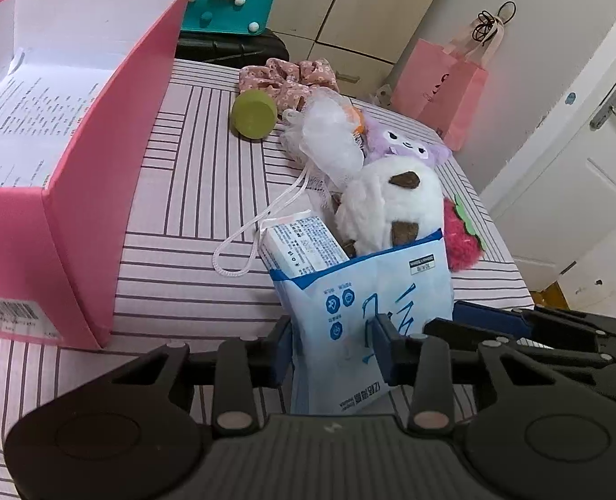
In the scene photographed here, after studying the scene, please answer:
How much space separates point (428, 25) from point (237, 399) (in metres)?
1.285

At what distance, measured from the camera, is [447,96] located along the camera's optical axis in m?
0.800

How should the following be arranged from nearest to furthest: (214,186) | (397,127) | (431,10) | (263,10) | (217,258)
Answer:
(217,258)
(214,186)
(397,127)
(263,10)
(431,10)

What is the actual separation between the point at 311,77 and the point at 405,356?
0.947 feet

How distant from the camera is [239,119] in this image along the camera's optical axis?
258mm

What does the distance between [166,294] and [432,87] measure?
0.956 metres

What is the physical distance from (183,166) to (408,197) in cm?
15.9

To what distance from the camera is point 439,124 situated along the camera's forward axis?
2.719 ft

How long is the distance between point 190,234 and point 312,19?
100.2cm

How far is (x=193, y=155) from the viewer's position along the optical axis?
24.1 centimetres

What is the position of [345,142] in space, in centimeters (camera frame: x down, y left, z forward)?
(-7.9, -2.7, 23.7)

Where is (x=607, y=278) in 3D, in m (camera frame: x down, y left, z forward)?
(0.138, -1.382, 1.086)

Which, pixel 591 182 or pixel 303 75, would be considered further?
pixel 591 182

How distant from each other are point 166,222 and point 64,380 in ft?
0.375

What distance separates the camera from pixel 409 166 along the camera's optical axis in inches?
8.12

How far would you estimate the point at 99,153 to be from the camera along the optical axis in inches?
3.89

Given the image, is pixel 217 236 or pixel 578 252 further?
pixel 578 252

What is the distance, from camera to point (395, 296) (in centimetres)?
16.8

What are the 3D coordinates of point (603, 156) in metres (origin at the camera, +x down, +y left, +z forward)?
(-0.285, -0.897, 0.694)

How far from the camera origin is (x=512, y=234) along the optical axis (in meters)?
0.971

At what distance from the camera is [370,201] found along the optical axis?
19.9cm

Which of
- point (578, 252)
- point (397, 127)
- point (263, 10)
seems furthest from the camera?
point (578, 252)
